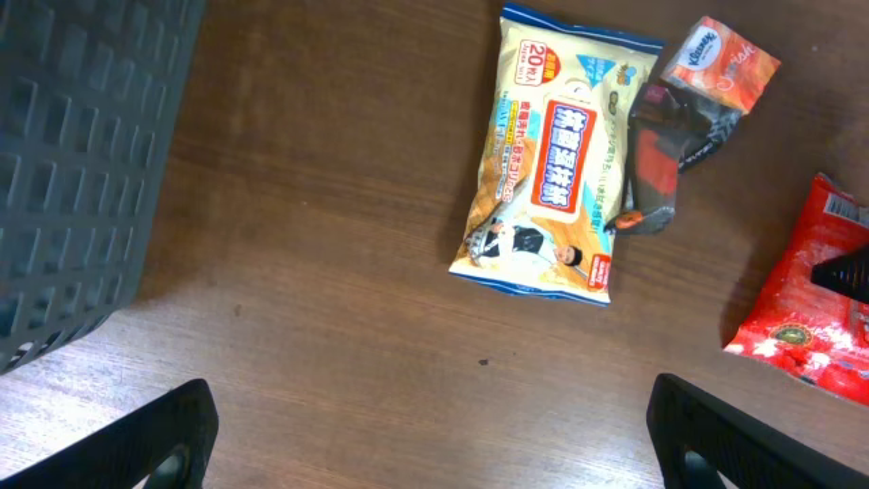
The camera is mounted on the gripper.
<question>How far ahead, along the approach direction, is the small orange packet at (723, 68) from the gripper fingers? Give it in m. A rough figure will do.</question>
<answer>0.32 m or so.</answer>
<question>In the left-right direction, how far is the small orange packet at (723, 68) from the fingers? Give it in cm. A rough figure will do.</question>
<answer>Just about 24 cm right.</answer>
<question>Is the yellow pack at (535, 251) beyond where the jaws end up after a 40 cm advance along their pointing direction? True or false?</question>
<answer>False.</answer>
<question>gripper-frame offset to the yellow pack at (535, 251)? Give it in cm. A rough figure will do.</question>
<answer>In the tool frame, the offset from the fingertips to the yellow pack at (535, 251) is 8 cm right, 9 cm down and 24 cm forward.</answer>
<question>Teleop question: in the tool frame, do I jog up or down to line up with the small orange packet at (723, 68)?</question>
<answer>In the gripper's frame, the vertical direction toward the small orange packet at (723, 68) is up.</answer>
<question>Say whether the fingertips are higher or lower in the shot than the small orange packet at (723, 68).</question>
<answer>The fingertips are lower in the shot.</answer>
